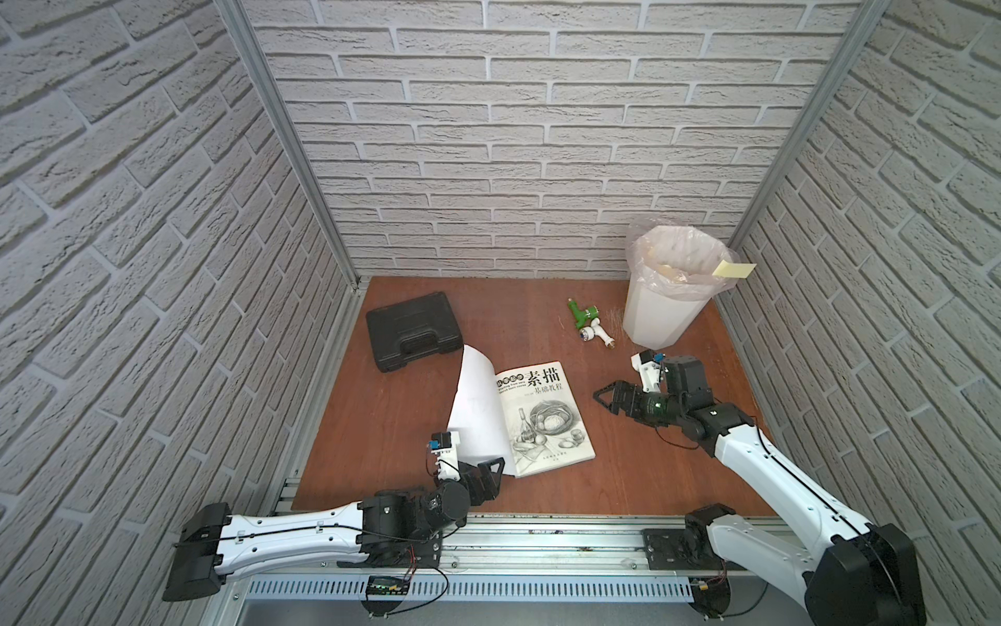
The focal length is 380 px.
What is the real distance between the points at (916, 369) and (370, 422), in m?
1.080
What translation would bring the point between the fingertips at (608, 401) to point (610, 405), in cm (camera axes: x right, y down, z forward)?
-1.7, -1.4, -9.1
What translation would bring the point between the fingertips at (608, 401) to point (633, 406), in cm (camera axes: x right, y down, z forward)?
2.1, -1.5, -10.7
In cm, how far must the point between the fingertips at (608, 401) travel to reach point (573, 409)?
12.3
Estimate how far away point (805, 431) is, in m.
0.872
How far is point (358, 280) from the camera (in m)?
1.248
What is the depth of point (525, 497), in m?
0.826
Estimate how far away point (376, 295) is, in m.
1.198
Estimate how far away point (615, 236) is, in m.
1.134
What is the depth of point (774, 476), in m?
0.492
